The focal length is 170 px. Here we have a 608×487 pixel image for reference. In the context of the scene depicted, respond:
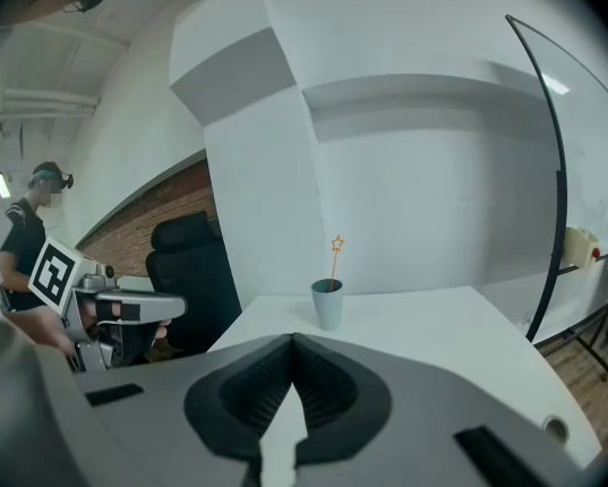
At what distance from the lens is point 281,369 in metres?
0.076

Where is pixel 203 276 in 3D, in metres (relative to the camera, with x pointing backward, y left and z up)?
(-0.710, 0.469, -0.152)

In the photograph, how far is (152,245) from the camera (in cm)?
66.9

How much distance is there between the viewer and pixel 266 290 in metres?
0.629

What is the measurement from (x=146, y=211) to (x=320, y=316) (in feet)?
4.567

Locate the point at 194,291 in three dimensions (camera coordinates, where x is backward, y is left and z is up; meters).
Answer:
(-0.705, 0.524, -0.226)

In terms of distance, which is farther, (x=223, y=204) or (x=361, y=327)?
(x=223, y=204)

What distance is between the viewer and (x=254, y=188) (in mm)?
547

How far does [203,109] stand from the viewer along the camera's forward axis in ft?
1.563

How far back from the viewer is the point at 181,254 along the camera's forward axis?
0.700m

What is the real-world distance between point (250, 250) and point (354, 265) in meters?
0.420

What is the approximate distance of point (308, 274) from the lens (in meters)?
0.568

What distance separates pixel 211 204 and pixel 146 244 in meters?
0.825

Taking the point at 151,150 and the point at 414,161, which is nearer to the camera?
the point at 414,161

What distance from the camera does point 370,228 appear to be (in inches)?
25.28

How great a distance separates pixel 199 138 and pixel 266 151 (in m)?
0.373

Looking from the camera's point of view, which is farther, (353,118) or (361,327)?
(353,118)
